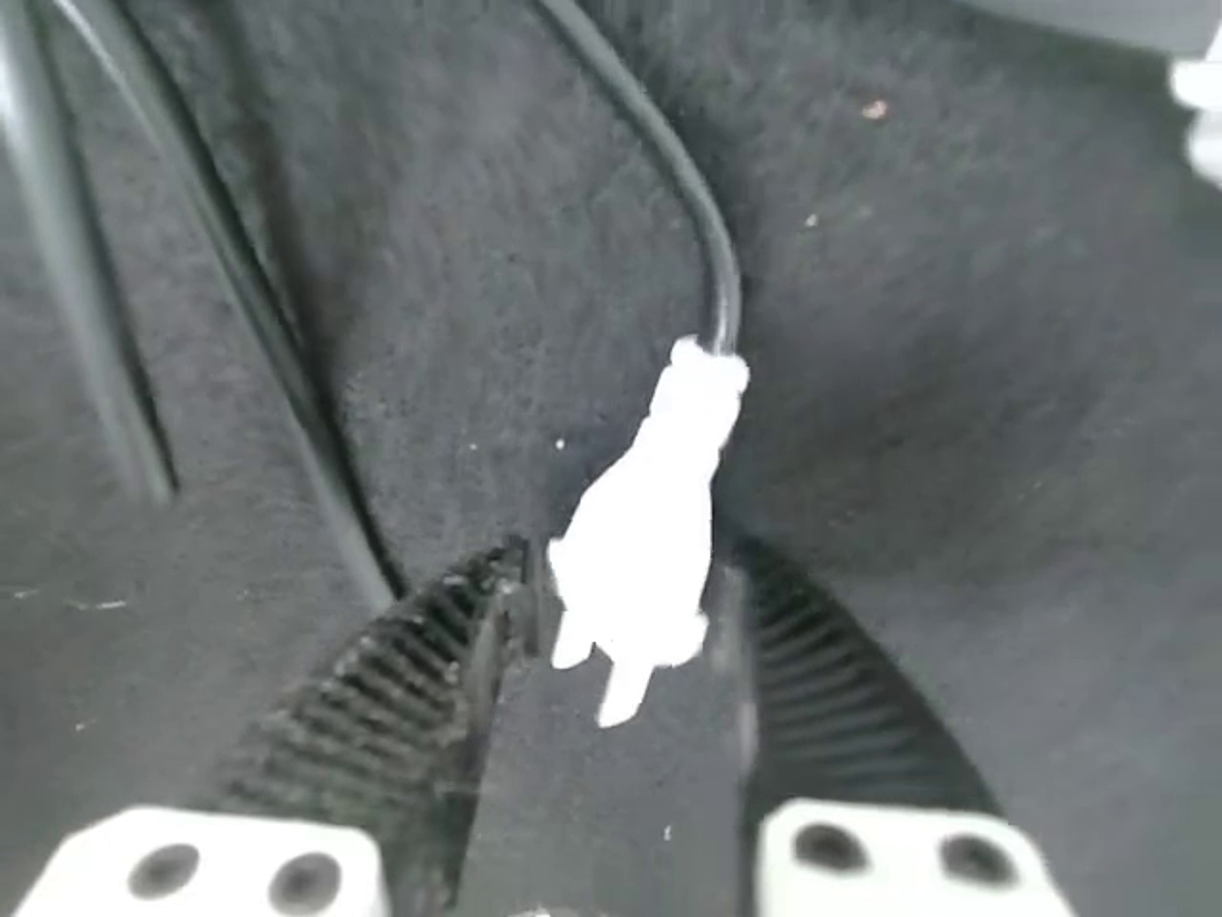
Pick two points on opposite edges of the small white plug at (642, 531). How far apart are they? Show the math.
True span ≈ 1.9 cm
Edges: (571, 520), (710, 543)
Apparent span = √((710 − 571)² + (543 − 520)²) = 141 px
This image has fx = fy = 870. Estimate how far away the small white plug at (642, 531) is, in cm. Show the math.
Distance = focal length × true span ÷ apparent span = 870 × 1.9 ÷ 141 = 11.7 cm
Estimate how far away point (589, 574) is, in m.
0.12
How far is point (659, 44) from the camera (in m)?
0.09
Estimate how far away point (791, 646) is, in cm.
10.3
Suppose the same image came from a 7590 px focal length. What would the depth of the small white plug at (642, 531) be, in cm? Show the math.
Distance = focal length × true span ÷ apparent span = 7590 × 1.9 ÷ 141 = 102.3 cm
